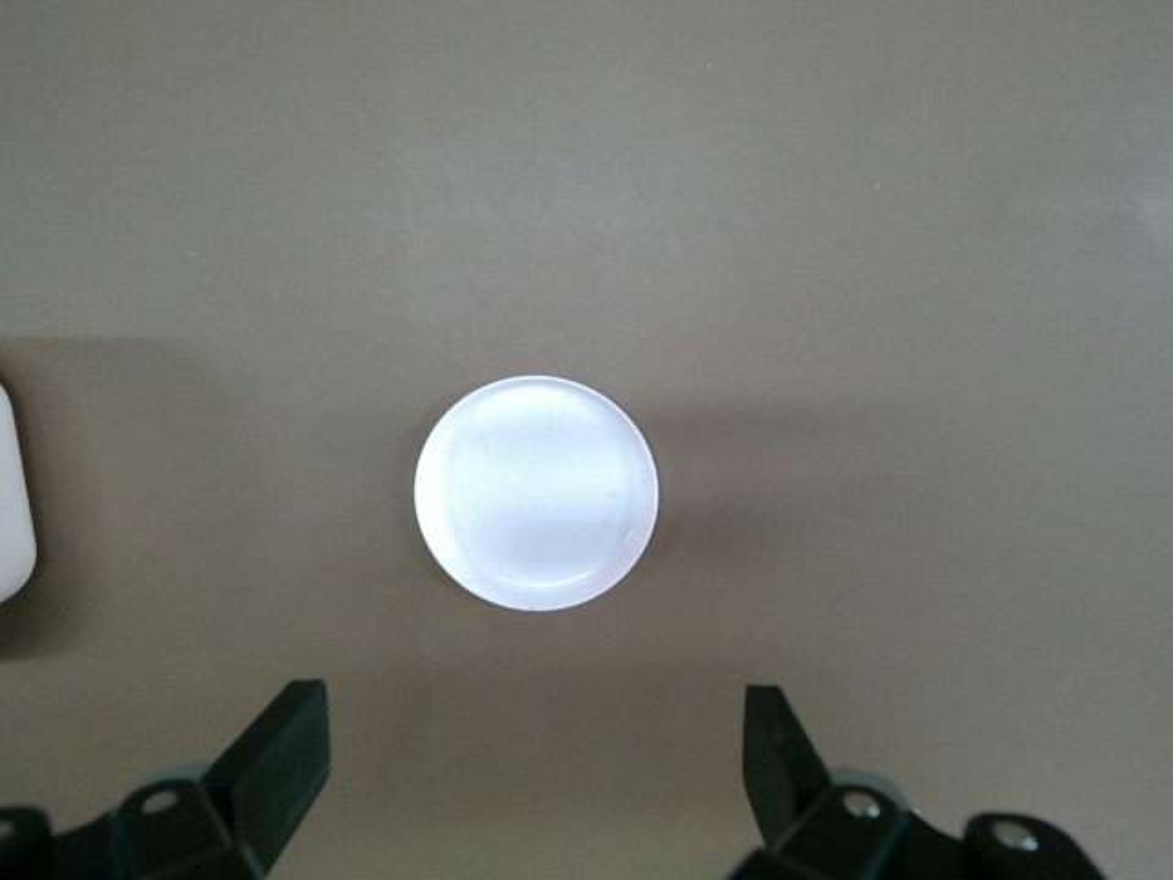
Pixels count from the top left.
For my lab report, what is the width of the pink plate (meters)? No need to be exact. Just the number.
0.19
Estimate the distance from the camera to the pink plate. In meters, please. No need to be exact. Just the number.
0.55
